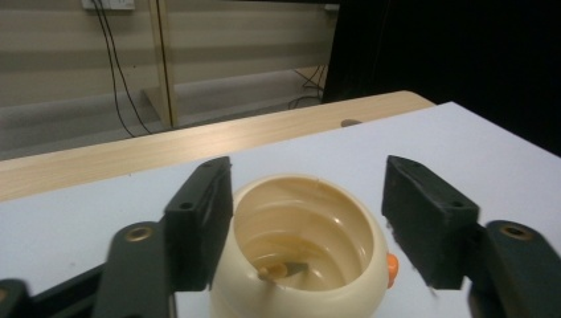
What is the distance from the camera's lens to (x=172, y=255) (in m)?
0.07

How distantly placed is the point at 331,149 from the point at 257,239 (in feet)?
0.69

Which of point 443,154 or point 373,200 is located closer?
point 373,200

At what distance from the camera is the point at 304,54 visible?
1712mm

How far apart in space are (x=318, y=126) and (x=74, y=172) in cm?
33.7

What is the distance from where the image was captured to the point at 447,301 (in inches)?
9.36

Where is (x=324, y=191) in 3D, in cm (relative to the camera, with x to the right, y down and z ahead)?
(3.0, 2.2, 19.0)

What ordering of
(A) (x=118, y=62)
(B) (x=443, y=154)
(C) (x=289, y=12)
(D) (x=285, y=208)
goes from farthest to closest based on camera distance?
(C) (x=289, y=12) → (A) (x=118, y=62) → (B) (x=443, y=154) → (D) (x=285, y=208)

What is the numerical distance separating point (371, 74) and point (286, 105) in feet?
1.95

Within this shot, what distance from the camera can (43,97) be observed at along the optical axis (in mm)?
1089

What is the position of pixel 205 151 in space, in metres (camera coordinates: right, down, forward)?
(-0.098, -0.009, 0.379)

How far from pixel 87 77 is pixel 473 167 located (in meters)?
1.32

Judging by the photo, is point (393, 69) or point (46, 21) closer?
point (46, 21)

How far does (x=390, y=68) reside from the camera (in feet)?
4.46

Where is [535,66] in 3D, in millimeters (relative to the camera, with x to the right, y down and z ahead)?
(766, -275, 853)

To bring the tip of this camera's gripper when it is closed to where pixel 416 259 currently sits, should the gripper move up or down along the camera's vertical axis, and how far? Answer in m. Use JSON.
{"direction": "down", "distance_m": 0.023}

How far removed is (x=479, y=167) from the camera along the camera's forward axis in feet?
1.32

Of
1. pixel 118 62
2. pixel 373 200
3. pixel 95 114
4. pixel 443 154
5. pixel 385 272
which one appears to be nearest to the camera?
pixel 385 272

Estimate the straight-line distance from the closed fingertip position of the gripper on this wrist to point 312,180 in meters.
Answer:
0.08

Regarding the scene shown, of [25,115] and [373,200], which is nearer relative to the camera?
[373,200]

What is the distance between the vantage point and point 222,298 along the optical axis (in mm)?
142

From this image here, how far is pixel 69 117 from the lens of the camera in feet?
4.20

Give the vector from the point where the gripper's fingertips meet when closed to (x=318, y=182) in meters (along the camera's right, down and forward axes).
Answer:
(0.015, 0.009, 0.077)

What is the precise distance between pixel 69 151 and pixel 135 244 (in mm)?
366

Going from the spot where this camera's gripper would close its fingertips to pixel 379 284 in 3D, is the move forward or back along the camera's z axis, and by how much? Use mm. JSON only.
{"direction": "forward", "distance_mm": 30}

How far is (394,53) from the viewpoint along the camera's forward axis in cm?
131.5

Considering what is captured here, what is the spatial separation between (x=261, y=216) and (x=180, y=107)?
1.44 metres
